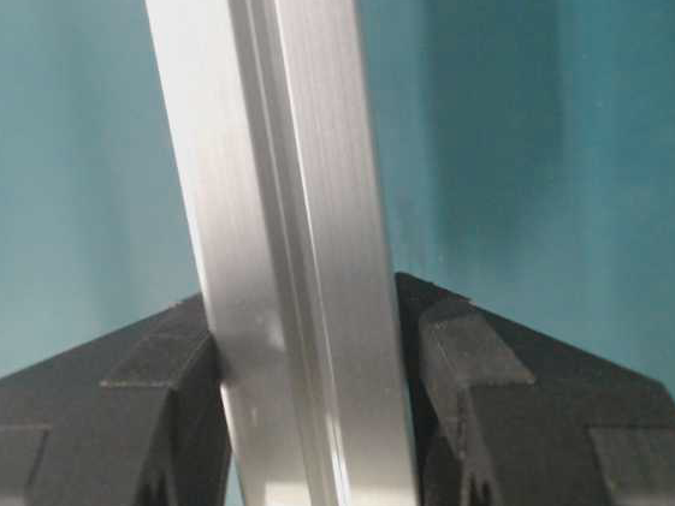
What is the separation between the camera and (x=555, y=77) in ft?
0.909

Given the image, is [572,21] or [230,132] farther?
[572,21]

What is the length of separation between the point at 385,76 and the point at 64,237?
14.3cm

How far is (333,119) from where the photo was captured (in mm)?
114

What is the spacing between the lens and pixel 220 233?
0.117 m

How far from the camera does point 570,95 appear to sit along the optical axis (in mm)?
278

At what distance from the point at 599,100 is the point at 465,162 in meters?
0.051

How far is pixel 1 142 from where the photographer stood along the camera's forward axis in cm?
30.0

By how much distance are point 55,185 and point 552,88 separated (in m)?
0.192

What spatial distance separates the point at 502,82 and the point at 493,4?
0.088 feet

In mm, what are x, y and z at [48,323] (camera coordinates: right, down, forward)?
(-120, 29, 321)

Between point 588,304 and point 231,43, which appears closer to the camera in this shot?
point 231,43

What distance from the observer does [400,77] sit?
10.92 inches

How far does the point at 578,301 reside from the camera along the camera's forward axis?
0.968 ft

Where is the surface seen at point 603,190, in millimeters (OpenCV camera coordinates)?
(96, -23, 285)

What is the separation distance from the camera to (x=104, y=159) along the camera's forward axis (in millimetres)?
303

